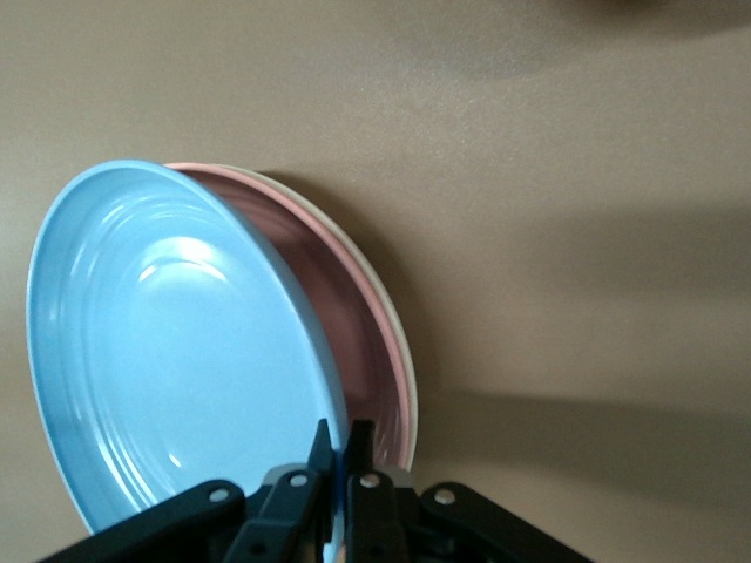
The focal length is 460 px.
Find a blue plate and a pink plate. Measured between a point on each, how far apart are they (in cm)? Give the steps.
Blue plate: pixel (183, 372), depth ≈ 19.8 cm
Pink plate: pixel (347, 296), depth ≈ 20.0 cm
Offset across the image ≈ 7.9 cm
Depth offset = 20.0 − 19.8 = 0.2 cm
Distance = √(offset across the image² + depth offset²) = √(7.9² + 0.2²) = 7.9 cm
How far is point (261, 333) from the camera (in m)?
0.176
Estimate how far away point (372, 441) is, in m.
0.144
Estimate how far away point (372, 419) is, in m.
0.197
